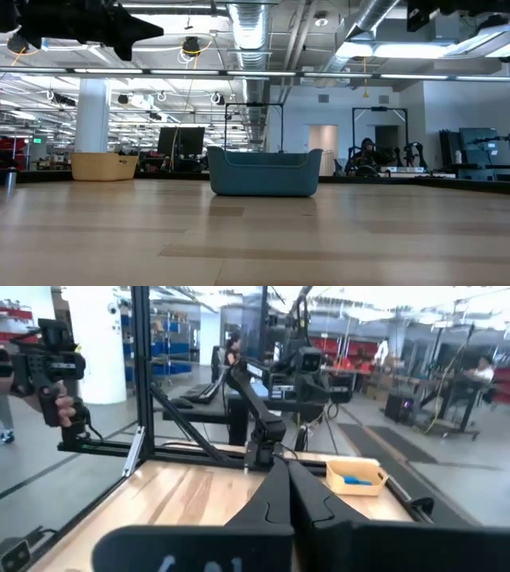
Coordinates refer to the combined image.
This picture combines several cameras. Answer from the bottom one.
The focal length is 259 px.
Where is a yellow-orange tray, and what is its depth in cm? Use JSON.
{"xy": [343, 486], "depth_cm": 69.4}
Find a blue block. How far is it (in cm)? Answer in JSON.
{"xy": [356, 479], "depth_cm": 74.8}
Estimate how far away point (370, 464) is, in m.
0.77
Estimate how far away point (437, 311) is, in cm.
414.2
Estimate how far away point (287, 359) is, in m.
0.61
